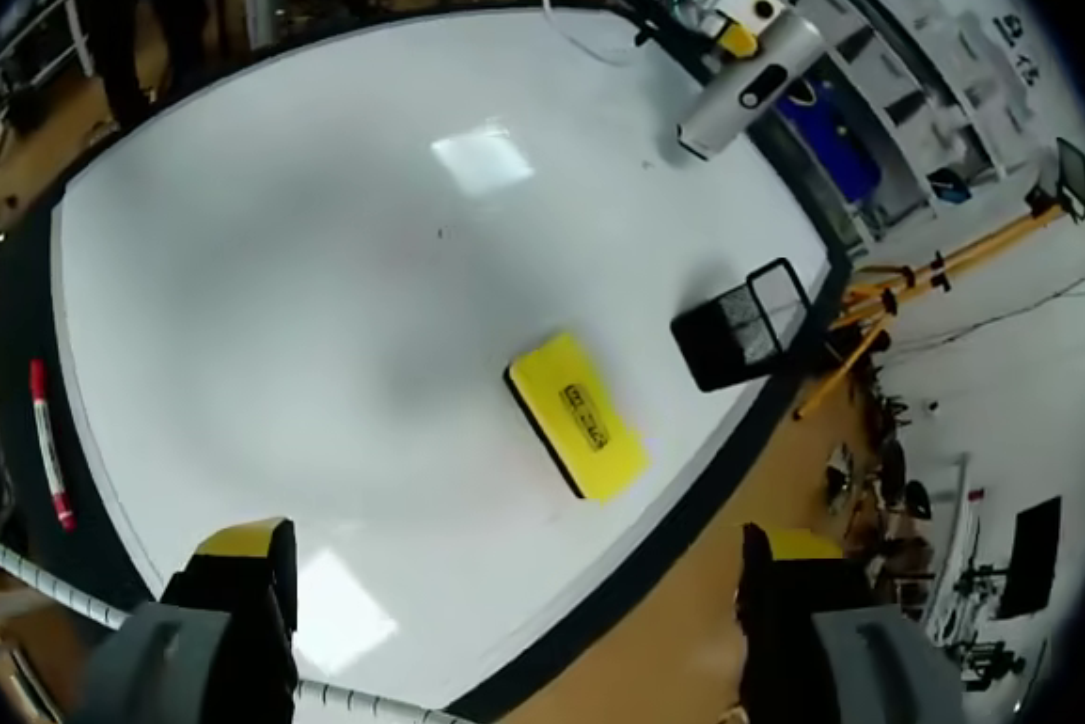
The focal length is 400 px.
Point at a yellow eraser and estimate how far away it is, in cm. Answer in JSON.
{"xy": [561, 393], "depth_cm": 25.2}
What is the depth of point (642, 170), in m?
0.372
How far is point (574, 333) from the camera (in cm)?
29.5
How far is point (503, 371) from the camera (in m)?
0.271
